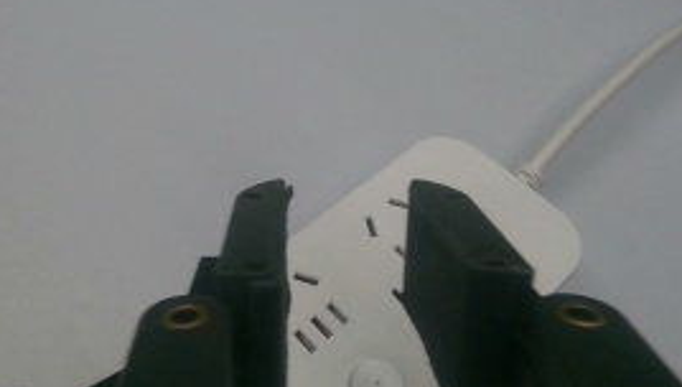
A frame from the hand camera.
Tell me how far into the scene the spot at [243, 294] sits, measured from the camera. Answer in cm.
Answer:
Around 7.4 centimeters.
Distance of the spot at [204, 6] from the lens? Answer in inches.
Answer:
Around 11.2 inches.
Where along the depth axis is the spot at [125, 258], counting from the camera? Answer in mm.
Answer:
Around 199 millimeters.
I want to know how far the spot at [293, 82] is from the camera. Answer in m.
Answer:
Around 0.259 meters.
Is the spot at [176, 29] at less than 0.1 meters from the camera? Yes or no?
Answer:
No.
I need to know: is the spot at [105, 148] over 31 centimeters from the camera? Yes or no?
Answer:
No.
